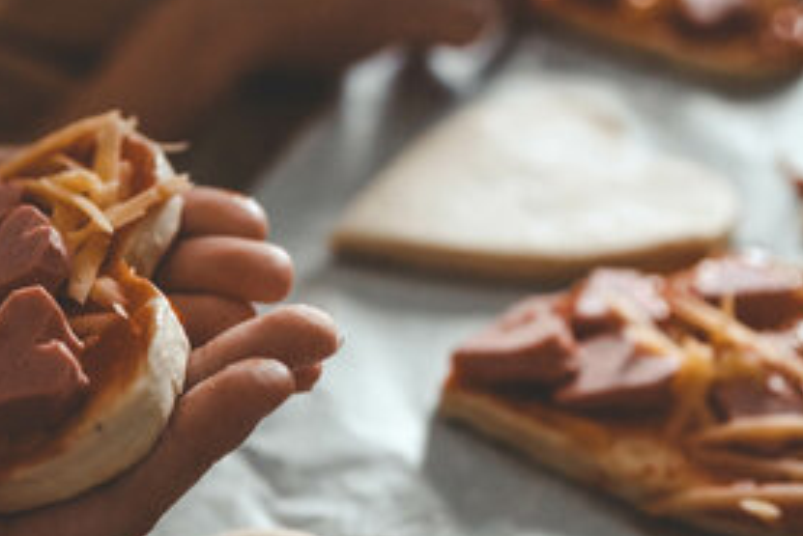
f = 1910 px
Q: real length of the mini pizza dough at (x=537, y=192)? Answer in meters.
A: 0.100 metres.
Q: Which lies at a shorter distance from the camera: the mini pizza dough at (x=537, y=192) or the sliced sausage at (x=18, y=369)?
A: The sliced sausage.
